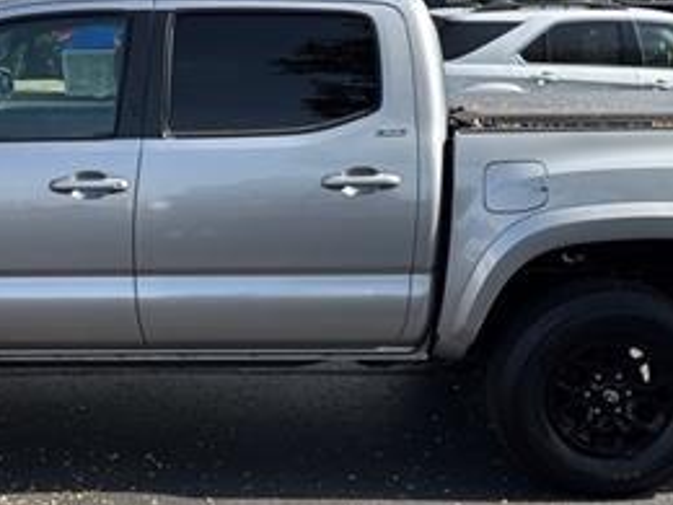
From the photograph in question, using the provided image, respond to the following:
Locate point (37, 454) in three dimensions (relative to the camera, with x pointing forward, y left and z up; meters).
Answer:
(4.98, 1.21, -0.82)

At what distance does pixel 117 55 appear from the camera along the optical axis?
4.49 metres

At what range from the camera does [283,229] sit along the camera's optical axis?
4.43m

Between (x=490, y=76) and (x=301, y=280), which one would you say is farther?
(x=490, y=76)

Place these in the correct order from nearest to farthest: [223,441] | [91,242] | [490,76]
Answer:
[91,242], [223,441], [490,76]

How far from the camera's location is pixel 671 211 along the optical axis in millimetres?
4488

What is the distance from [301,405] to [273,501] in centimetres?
111

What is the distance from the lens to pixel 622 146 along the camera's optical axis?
178 inches

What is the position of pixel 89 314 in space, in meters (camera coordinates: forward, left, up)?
(4.42, 0.88, -0.22)

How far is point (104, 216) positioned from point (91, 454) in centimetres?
115

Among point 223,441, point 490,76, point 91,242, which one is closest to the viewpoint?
point 91,242

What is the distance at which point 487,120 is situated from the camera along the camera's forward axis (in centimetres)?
459

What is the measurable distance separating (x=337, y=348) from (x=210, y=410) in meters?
1.20

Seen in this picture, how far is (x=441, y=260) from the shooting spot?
14.8ft

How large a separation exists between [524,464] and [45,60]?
229 centimetres

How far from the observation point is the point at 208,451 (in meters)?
5.07

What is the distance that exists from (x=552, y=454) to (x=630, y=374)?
1.34ft

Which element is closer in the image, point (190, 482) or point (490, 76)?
point (190, 482)

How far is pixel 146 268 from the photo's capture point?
443cm

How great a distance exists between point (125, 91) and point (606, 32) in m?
7.63

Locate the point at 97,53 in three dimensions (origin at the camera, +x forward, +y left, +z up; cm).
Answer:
(450, 87, 72)

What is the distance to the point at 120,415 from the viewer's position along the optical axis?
547cm
